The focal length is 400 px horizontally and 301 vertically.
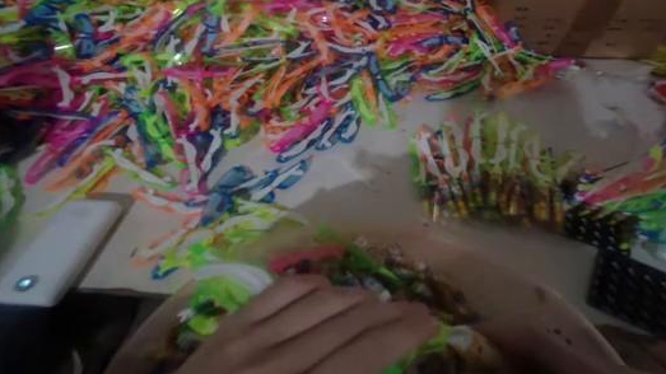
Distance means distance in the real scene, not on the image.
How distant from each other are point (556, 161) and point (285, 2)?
0.60m

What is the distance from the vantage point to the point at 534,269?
53.0cm

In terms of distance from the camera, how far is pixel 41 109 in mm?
659

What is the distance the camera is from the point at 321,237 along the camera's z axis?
1.312 feet

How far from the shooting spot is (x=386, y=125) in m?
0.69

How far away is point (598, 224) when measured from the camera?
0.56 meters

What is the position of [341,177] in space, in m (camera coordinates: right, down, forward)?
(0.013, -0.022, 0.609)

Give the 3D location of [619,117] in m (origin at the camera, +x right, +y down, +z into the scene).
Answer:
(0.539, -0.168, 0.708)

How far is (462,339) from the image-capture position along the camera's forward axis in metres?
0.20

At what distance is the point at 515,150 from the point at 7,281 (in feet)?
2.11

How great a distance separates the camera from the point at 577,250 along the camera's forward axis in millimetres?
543

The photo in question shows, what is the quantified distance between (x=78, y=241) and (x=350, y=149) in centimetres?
37.7

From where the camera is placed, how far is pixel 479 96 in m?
0.74

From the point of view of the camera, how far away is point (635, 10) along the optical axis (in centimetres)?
64.3

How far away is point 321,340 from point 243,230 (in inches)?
14.86

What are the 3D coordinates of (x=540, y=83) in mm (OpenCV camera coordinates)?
(414, -266, 736)
